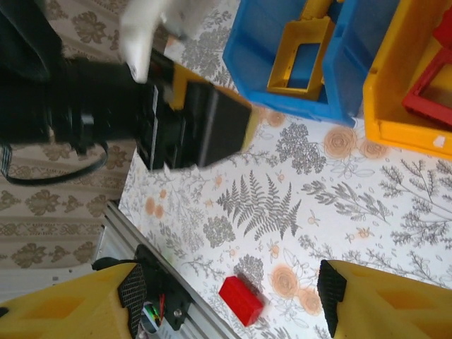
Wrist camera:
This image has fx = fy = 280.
Query: What's the distance between the gripper's fingertips and the red frame lego at (x=427, y=102)? Reply in plain English.
Result: Right now, the red frame lego at (x=427, y=102) is 0.260 m from the gripper tips.
Query: How far do I shift left or right to line up with the yellow container at (x=395, y=127)? Reply in plain English.
Result: Lining my fingers up with the yellow container at (x=395, y=127) takes a sideways move of 0.159 m right.
Query: For alignment with the blue container at (x=254, y=59), is a left correction of the hand required? Answer yes or no.
Result: no
Query: how much up/down does the arm need to go, in the gripper frame, to face the blue container at (x=254, y=59) straight on
Reply in plain English.
Result: The gripper's vertical error to the blue container at (x=254, y=59), expressed in its own frame, is 0.049 m up.
Query: Along the gripper's forward direction, how far do the fingertips have left to the blue container at (x=254, y=59)? Reply in plain English.
Result: Only counting the approach direction, the blue container at (x=254, y=59) is forward of the fingertip plane by 0.320 m.
Query: Along the gripper's forward direction, how far do the fingertips have left to the yellow container at (x=395, y=127)? Reply in plain English.
Result: Ignoring sideways offset, the yellow container at (x=395, y=127) is ahead of the fingertips along the approach axis by 0.181 m.
